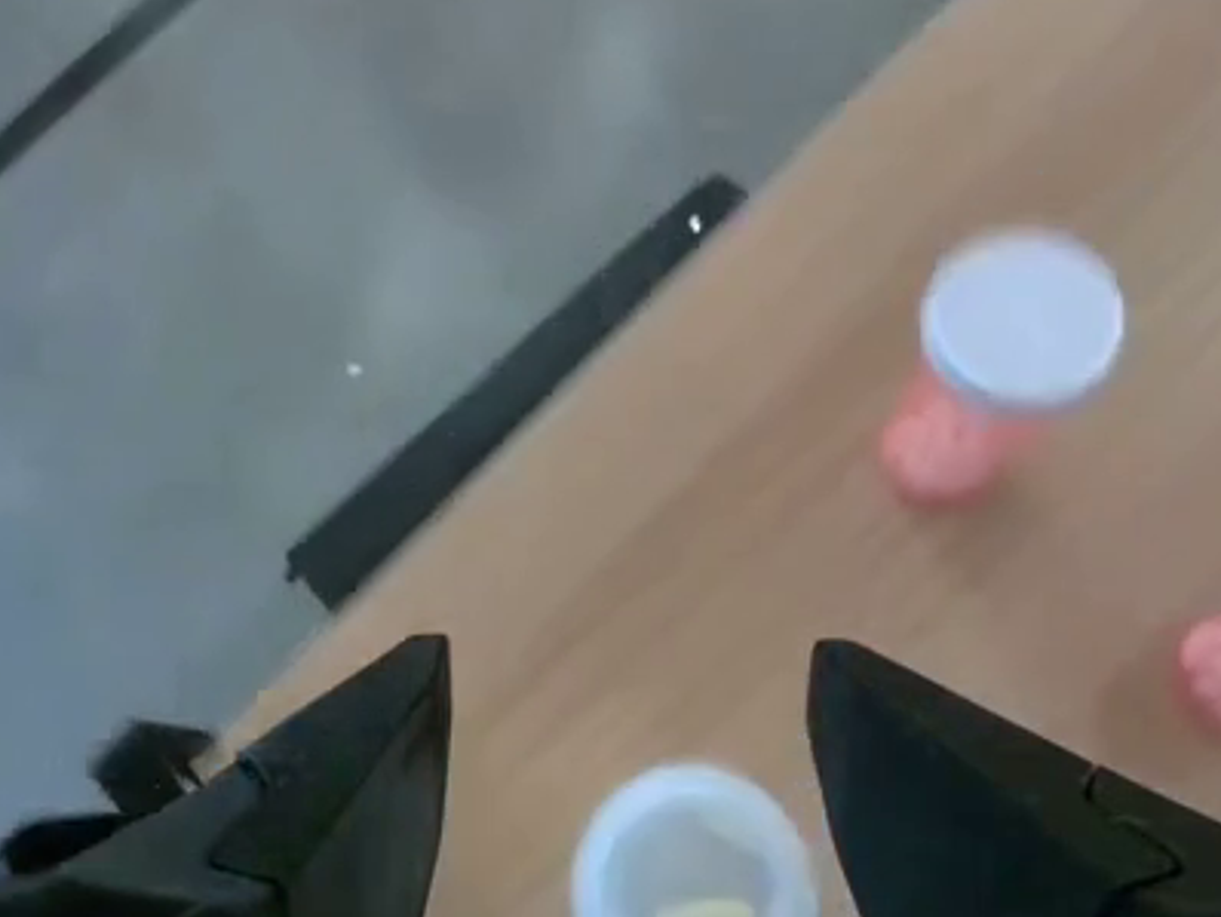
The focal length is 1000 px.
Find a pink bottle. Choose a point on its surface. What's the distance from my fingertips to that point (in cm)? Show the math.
Where the fingertips would meet: pixel (650, 688), depth ≈ 11.0 cm
Pink bottle: pixel (1020, 305), depth ≈ 13.8 cm
Ahead = object depth - fingertip depth = 13.8 - 11.0 = 2.8 cm
Right of the fingertips ≈ 5.4 cm
Down from the fingertips ≈ -4.8 cm
Total distance = sqrt(ahead^2 + right^2 + down^2) = sqrt(2.8^2 + 5.4^2 + (-4.8)^2) = 7.7 cm
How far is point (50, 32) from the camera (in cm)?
155.5
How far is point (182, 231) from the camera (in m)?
1.419
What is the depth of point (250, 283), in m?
1.379
